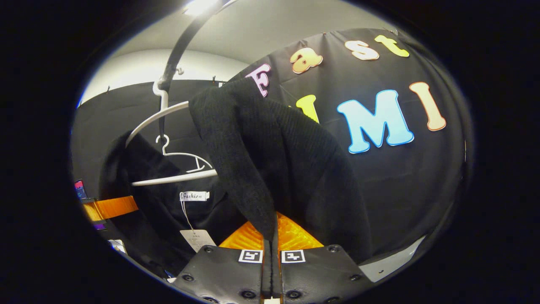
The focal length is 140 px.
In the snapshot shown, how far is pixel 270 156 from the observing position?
0.122 meters

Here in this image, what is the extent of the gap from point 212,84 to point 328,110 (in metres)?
1.197

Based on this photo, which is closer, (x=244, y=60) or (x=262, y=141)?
(x=262, y=141)

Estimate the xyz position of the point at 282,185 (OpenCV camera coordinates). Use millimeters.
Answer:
(11, 34, 127)

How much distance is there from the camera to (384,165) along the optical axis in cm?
44.5

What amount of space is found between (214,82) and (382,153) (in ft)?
5.144

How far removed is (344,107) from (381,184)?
458mm

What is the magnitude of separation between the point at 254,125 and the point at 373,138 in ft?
1.973

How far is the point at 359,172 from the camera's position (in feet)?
1.714

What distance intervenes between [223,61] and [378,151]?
284.5 centimetres

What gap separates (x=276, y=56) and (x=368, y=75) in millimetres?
710

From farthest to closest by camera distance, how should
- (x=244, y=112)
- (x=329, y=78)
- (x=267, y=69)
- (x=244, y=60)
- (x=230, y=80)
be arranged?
(x=244, y=60) → (x=230, y=80) → (x=267, y=69) → (x=329, y=78) → (x=244, y=112)

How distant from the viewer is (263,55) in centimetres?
188.1

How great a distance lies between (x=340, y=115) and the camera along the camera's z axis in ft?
1.888

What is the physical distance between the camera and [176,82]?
0.899m

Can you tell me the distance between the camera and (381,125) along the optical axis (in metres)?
0.442

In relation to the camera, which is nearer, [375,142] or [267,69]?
[375,142]

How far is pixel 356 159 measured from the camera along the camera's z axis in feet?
1.746

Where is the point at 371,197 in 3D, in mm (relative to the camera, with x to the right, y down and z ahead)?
(479, 230, 478)

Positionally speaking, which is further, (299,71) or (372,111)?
(299,71)

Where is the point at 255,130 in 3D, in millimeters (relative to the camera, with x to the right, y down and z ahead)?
(-13, -24, 114)

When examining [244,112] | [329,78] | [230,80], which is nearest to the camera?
[244,112]

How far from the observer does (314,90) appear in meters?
0.650
